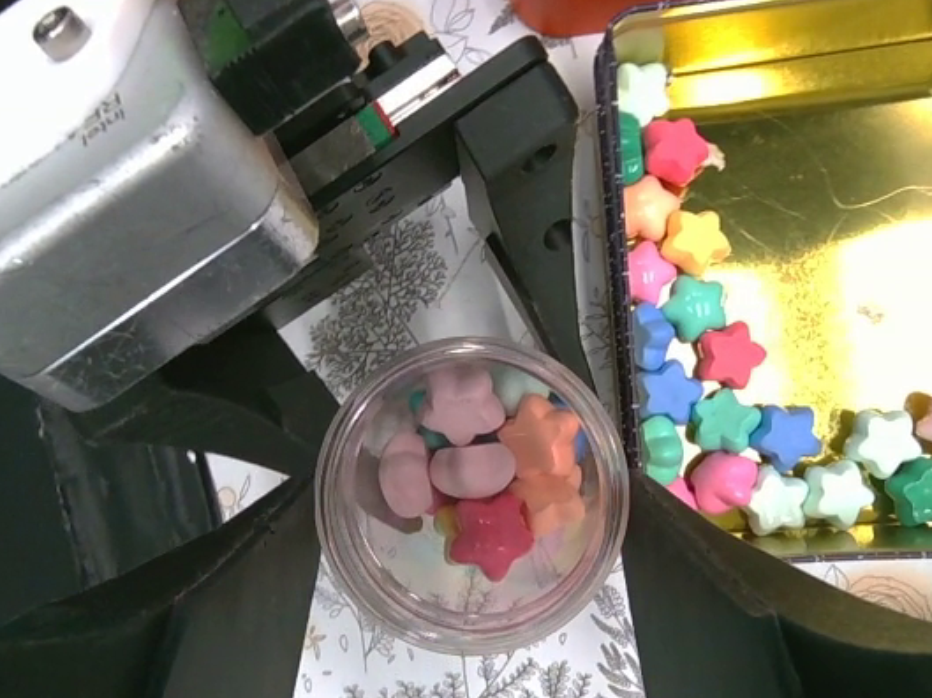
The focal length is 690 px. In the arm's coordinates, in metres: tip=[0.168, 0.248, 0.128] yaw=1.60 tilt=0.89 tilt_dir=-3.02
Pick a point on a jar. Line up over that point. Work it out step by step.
Jar: pixel (386, 561)
Where the gripper would land: (492, 472)
Error right in the picture ~ -0.023 m
Error up in the picture ~ -0.018 m
Picture right, in the arm's axes = (cos(yaw), sin(yaw)) = (cos(1.60), sin(1.60)) = (-0.029, 1.000)
Picture up, in the arm's axes = (-sin(yaw), cos(yaw)) = (-1.000, -0.029)
Move = error right * picture right + error up * picture up = -0.023 * (-0.029, 1.000) + (-0.018) * (-1.000, -0.029) = (0.019, -0.022) m
Goal = tip + move = (0.168, 0.248) + (0.019, -0.022) = (0.187, 0.226) m
Length of the move = sqrt(0.019**2 + (-0.022)**2) = 0.029 m
Lined up before the move (within 0.02 m)? 0.029 >= 0.02, so no
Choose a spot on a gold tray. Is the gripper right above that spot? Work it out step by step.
Gold tray: pixel (821, 92)
Where the gripper would land: (492, 472)
Error right in the picture ~ 0.112 m
Error up in the picture ~ 0.134 m
Picture right, in the arm's axes = (cos(yaw), sin(yaw)) = (cos(1.60), sin(1.60)) = (-0.029, 1.000)
Picture up, in the arm's axes = (-sin(yaw), cos(yaw)) = (-1.000, -0.029)
Move = error right * picture right + error up * picture up = 0.112 * (-0.029, 1.000) + 0.134 * (-1.000, -0.029) = (-0.137, 0.108) m
Goal = tip + move = (0.168, 0.248) + (-0.137, 0.108) = (0.031, 0.356) m
Length of the move = sqrt((-0.137)**2 + 0.108**2) = 0.174 m
Lined up (within 0.02 m)? 0.174 >= 0.02, so no
